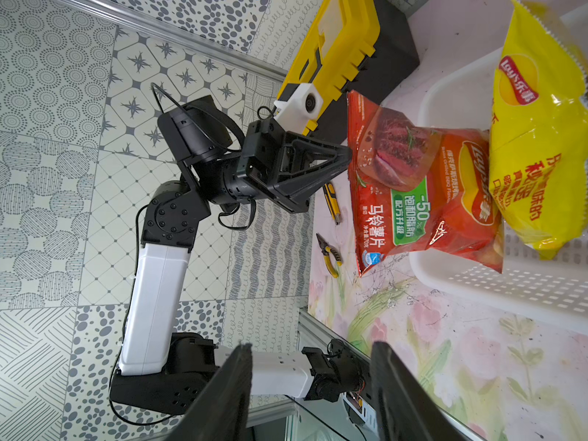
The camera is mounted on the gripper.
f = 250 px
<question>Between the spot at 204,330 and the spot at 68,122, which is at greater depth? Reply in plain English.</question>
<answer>It would be the spot at 204,330.</answer>
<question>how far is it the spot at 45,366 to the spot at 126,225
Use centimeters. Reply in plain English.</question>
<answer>Straight line: 33.5 cm.</answer>
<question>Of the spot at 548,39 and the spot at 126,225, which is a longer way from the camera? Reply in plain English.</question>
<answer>The spot at 126,225 is the more distant one.</answer>
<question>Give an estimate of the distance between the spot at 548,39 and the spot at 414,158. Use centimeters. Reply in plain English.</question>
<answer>I get 11.0 cm.</answer>
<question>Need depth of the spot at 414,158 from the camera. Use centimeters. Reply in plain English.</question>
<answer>About 22.8 cm.</answer>
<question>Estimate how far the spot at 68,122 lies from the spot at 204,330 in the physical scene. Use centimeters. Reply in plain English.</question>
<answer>I get 59.6 cm.</answer>
